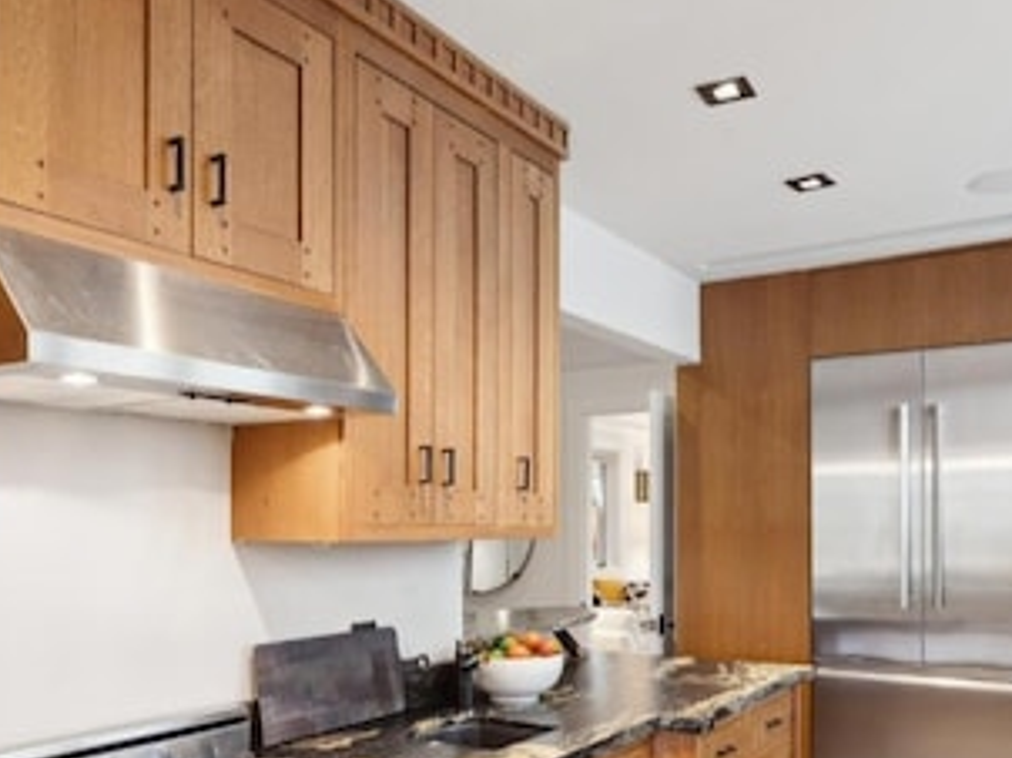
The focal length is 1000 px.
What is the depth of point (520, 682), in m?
2.846
